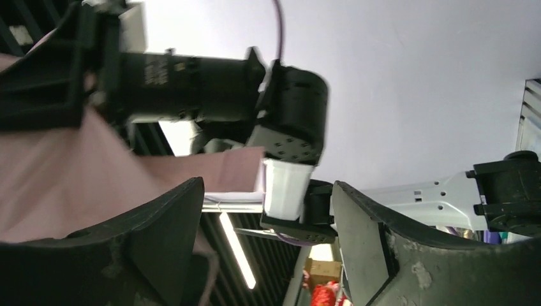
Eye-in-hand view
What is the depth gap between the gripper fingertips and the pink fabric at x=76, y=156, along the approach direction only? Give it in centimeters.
3.2 cm.
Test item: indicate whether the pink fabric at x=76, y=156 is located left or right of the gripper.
Left.
